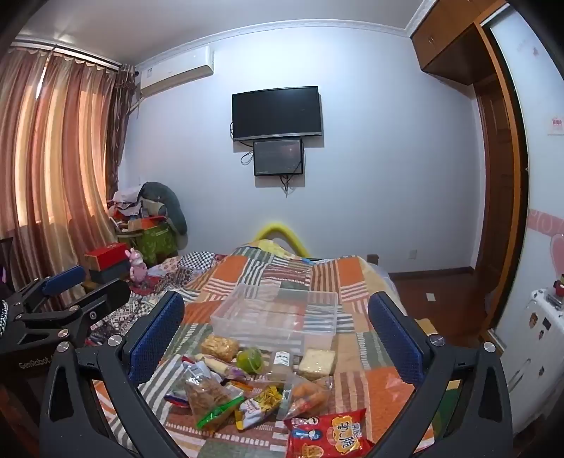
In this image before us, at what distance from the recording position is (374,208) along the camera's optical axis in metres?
1.66

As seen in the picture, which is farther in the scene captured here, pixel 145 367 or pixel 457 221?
pixel 457 221

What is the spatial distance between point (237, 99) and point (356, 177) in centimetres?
116.7

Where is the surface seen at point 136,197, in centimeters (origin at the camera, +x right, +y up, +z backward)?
(-126.6, 34.2, -167.6)

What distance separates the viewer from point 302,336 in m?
0.37

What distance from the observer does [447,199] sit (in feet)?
4.97

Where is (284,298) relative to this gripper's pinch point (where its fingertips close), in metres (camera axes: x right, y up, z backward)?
(0.021, -0.127, -0.412)

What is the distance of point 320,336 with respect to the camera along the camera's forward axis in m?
0.36

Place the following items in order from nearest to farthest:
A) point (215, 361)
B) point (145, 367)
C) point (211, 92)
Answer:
point (145, 367) < point (215, 361) < point (211, 92)

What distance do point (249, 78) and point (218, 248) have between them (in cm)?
156.7

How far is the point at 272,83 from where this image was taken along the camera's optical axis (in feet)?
4.99

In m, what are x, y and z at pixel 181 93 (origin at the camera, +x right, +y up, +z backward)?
(-0.909, 1.369, -1.642)

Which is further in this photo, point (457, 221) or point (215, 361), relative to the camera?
point (457, 221)

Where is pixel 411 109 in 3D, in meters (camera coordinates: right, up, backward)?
(1.175, 1.088, -1.385)

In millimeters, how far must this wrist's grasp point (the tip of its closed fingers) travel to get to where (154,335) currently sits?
75

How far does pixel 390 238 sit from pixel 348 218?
0.43m

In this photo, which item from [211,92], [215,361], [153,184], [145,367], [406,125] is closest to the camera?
[145,367]

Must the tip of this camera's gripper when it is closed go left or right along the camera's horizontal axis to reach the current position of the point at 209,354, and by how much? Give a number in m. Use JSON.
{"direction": "left", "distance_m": 0.136}

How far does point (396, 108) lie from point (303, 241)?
1.44 m

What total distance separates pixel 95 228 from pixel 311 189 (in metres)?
1.91

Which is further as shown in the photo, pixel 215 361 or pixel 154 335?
pixel 215 361

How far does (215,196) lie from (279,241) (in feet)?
2.21

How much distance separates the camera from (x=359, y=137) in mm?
1540

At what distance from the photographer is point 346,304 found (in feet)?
2.25

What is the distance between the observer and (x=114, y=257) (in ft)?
3.32

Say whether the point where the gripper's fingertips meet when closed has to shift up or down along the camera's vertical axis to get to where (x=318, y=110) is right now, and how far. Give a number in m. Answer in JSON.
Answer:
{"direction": "up", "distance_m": 0.998}

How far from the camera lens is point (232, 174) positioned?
177.0cm
